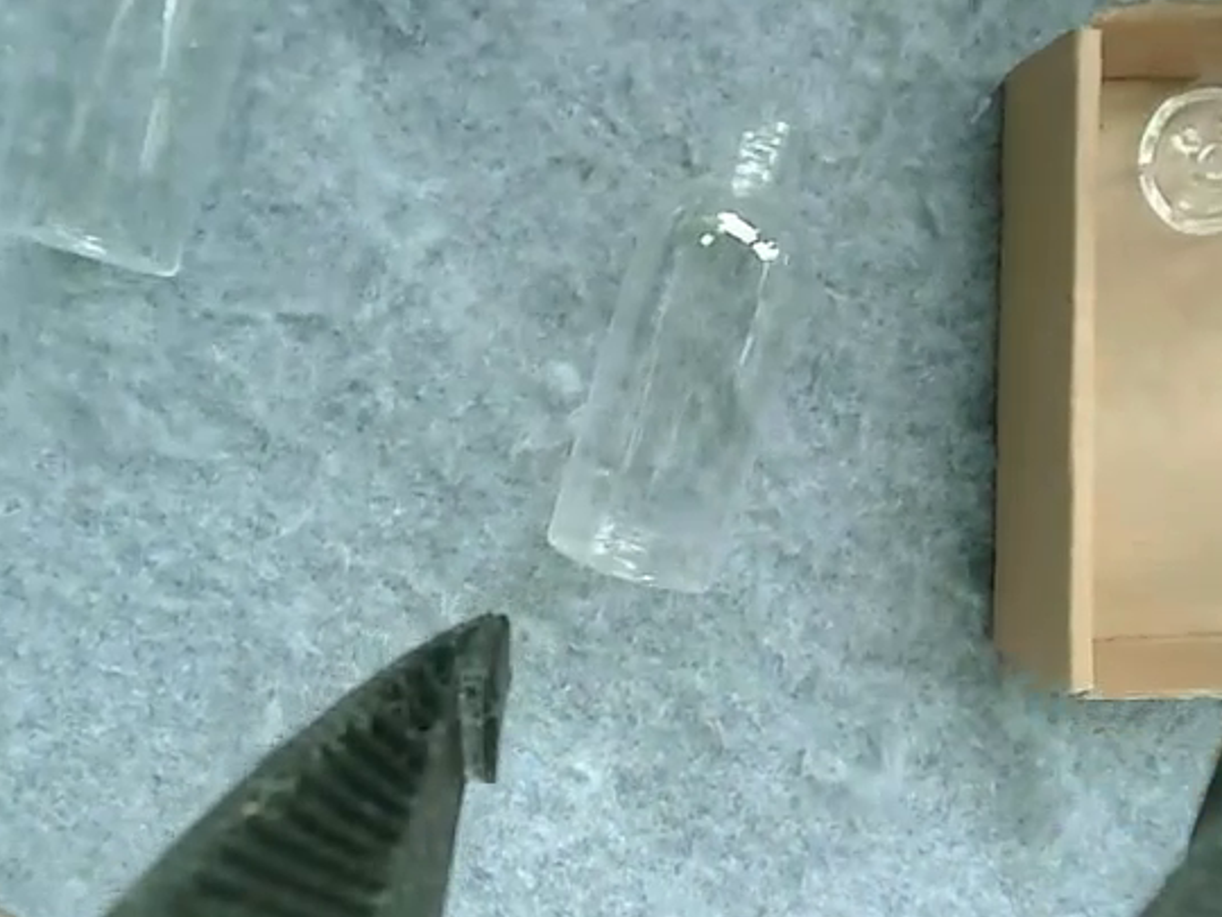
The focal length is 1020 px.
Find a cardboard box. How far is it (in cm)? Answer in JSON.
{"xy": [1046, 367], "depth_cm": 23.9}
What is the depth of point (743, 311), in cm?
26.2
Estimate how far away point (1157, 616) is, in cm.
27.4
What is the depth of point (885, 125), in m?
0.260
